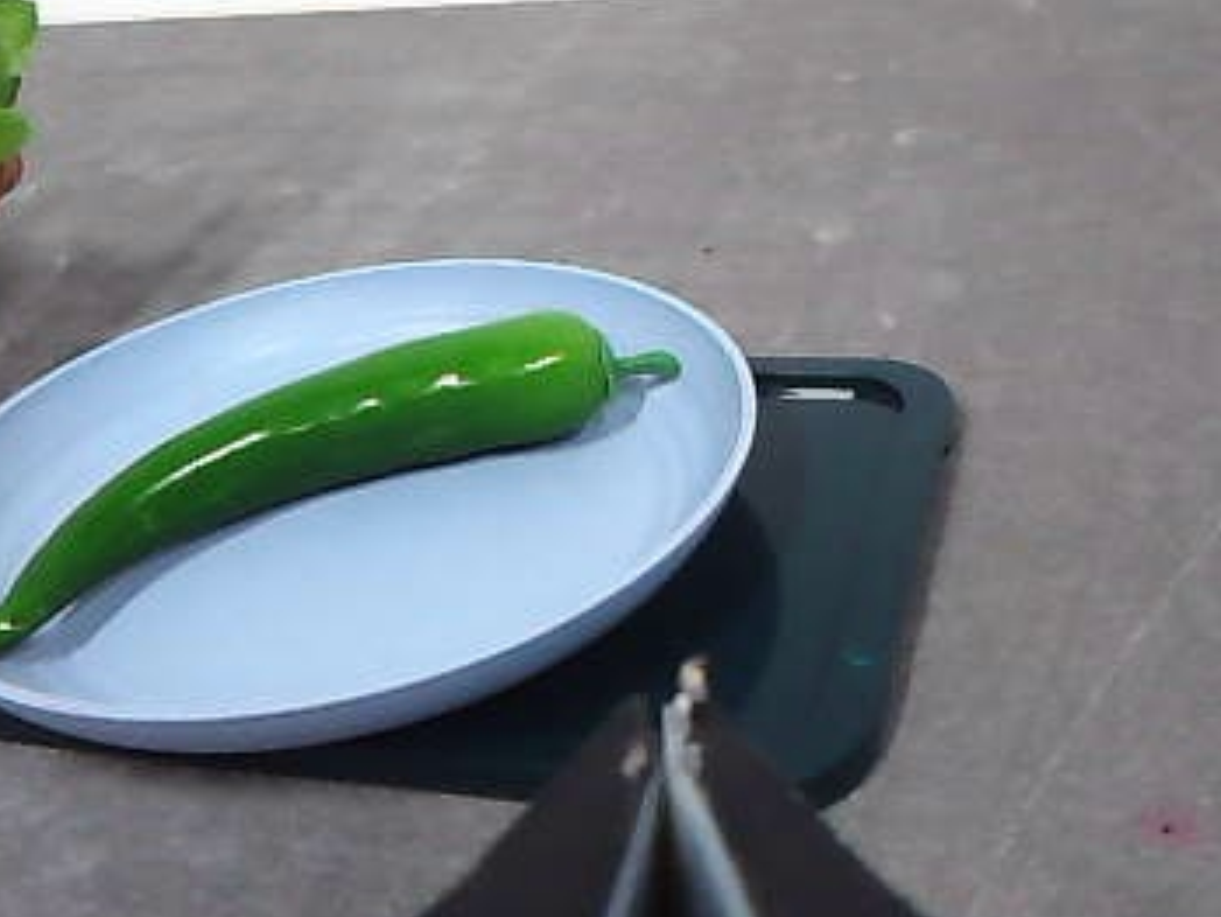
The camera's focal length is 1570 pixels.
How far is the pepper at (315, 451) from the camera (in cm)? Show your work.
Actual span: about 14.1 cm
Endpoints: (30, 561), (602, 342)
Apparent span = sqrt((602 - 30)^2 + (561 - 342)^2) = 612 px
Depth = focal length * actual span / apparent span = 1570 * 14.1 / 612 = 36.2 cm
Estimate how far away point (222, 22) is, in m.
0.805
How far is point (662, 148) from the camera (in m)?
0.587
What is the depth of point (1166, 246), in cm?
47.0
